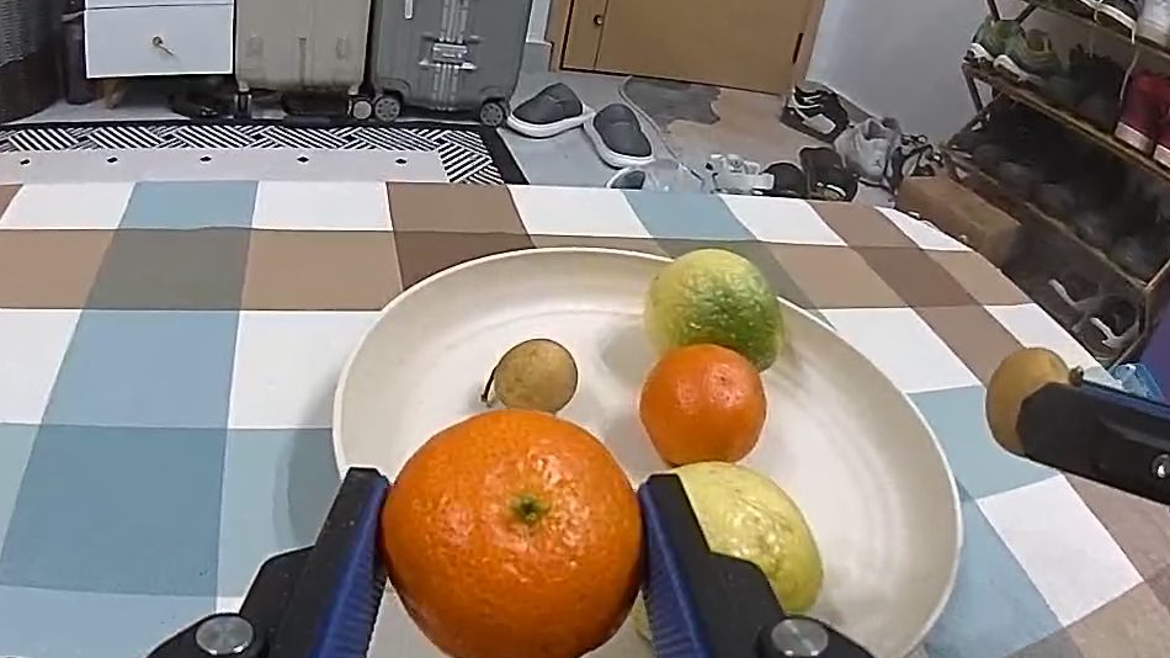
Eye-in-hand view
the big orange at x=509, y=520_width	1.4 in
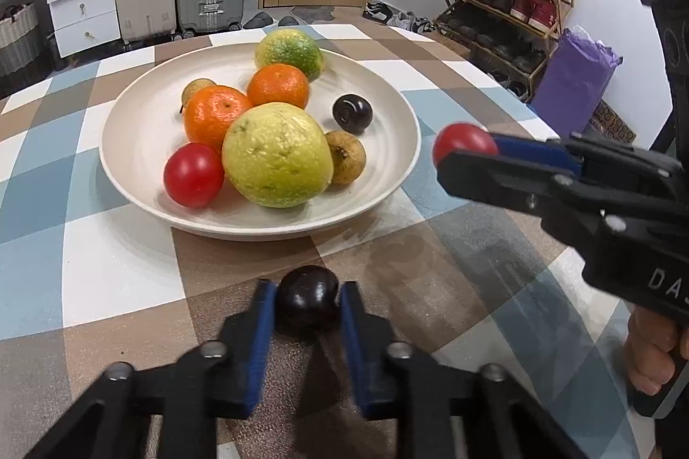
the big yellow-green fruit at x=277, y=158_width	2.0 in
